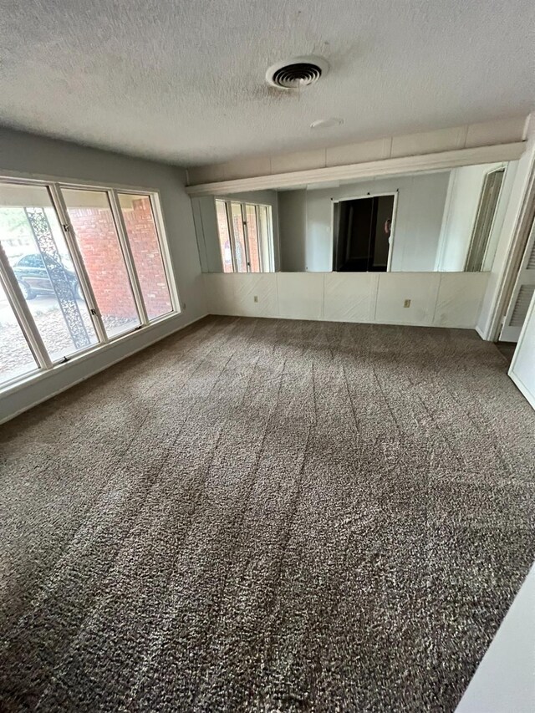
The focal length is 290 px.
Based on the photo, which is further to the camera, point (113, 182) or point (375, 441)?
point (113, 182)

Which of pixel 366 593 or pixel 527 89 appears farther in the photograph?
pixel 527 89

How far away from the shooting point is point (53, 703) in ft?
3.12

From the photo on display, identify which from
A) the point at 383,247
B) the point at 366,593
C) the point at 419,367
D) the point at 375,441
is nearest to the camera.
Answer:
the point at 366,593

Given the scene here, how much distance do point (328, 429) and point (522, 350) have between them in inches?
71.9

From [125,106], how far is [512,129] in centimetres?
356

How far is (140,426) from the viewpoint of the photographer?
7.54ft

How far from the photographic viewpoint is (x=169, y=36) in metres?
1.30

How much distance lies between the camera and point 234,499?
1.64 metres

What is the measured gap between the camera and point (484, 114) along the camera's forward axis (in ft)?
8.59

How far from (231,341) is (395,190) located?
3.32m

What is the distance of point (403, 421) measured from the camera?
2160 millimetres

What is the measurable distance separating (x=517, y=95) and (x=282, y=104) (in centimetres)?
181

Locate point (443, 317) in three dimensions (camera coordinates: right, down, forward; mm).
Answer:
(2393, -534, 3887)

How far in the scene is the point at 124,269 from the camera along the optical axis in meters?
3.55

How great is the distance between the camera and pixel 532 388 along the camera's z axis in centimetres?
227

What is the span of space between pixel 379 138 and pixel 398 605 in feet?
13.6

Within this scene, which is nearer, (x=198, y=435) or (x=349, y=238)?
(x=198, y=435)

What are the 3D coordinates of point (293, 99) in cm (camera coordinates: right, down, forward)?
(19, -186, 207)

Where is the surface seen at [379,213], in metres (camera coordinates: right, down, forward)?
(1.87, -2.40, 4.79)

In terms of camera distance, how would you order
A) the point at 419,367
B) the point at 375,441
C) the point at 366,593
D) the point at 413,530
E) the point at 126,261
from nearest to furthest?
the point at 366,593 < the point at 413,530 < the point at 375,441 < the point at 419,367 < the point at 126,261

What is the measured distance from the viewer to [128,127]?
7.92ft

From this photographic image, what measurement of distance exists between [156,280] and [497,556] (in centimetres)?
438
